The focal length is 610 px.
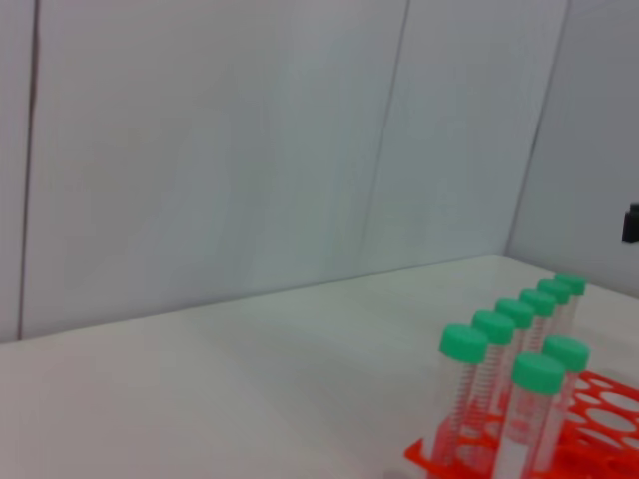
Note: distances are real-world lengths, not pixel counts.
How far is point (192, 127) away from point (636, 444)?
0.396 meters

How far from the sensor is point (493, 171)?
2.914 ft

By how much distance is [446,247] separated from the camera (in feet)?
2.833

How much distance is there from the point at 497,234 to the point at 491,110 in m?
0.211

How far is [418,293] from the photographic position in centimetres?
72.5

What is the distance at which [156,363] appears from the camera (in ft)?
1.507

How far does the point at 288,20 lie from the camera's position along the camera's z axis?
21.87 inches

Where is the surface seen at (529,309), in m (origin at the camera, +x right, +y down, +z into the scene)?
(0.122, 0.038, 0.344)

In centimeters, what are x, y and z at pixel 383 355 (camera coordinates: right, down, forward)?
(6.3, 10.1, 53.9)

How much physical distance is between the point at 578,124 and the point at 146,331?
70.4 centimetres

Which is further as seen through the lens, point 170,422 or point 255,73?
point 255,73

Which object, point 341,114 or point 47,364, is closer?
point 47,364

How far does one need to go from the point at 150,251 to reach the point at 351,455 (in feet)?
0.821

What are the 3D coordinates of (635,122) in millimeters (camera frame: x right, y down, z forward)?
(447, -166, 851)

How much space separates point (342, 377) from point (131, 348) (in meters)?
0.168

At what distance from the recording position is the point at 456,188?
0.834 metres

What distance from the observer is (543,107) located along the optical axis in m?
0.933

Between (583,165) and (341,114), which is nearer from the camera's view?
(341,114)

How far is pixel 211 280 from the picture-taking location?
1.909 ft

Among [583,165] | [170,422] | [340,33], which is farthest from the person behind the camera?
[583,165]

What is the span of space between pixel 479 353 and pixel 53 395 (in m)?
0.274

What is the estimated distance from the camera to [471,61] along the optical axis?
2.529 feet

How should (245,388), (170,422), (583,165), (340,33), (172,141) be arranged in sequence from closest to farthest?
(170,422) < (245,388) < (172,141) < (340,33) < (583,165)
